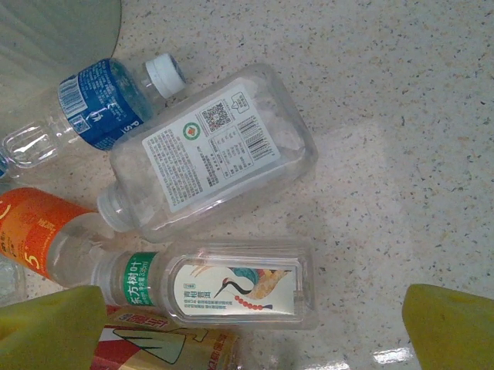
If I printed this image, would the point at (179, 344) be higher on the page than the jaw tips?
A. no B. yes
A
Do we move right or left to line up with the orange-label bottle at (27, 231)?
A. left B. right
A
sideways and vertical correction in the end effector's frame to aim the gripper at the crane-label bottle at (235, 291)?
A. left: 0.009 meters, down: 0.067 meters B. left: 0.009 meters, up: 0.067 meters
A
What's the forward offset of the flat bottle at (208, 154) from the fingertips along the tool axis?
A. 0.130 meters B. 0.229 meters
A
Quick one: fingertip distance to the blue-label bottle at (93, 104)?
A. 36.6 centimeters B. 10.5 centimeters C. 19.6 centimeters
C
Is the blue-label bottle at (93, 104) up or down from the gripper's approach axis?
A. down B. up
B
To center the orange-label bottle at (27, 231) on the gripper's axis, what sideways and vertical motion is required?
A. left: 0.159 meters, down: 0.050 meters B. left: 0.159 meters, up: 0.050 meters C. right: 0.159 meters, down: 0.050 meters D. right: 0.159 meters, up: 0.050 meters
A
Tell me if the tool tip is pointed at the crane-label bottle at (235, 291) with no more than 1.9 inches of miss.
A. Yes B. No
B
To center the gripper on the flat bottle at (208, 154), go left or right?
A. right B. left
B
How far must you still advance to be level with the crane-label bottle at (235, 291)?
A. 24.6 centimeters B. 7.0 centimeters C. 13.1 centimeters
B
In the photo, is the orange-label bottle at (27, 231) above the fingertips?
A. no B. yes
B
